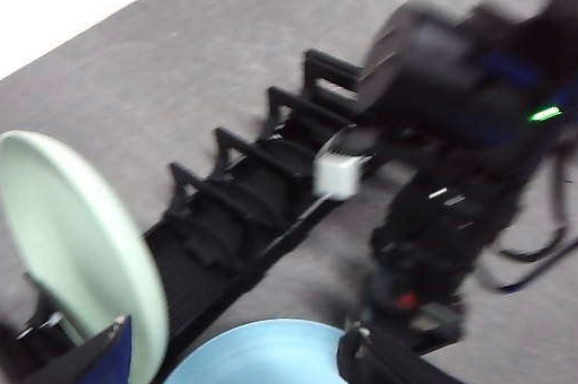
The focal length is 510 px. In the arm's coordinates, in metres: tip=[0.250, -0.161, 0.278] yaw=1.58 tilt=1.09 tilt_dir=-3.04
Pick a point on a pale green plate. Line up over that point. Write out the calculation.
Pale green plate: pixel (77, 241)
Going straight down, the gripper lands: below the picture
Error right in the picture ≈ -0.158 m
Error up in the picture ≈ 0.194 m
Picture right, in the arm's axes = (cos(yaw), sin(yaw)) = (cos(1.58), sin(1.58)) = (-0.009, 1.000)
Picture up, in the arm's axes = (-sin(yaw), cos(yaw)) = (-1.000, -0.009)
Move = error right × picture right + error up × picture up = -0.158 × (-0.009, 1.000) + 0.194 × (-1.000, -0.009) = (-0.193, -0.160) m
Target = tip + move = (0.250, -0.161) + (-0.193, -0.160) = (0.057, -0.321) m
Length of the move = √((-0.193)² + (-0.160)²) = 0.251 m
Lined up before the move (within 0.02 m)? 0.251 ≥ 0.02, so no
